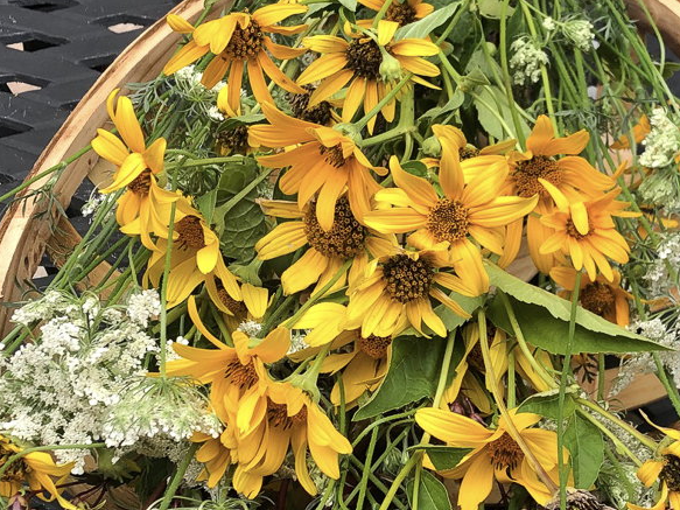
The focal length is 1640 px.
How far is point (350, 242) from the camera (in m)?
0.652
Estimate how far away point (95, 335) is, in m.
0.693
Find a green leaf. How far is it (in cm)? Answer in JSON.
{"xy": [555, 321], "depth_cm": 65.6}
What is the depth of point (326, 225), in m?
0.647
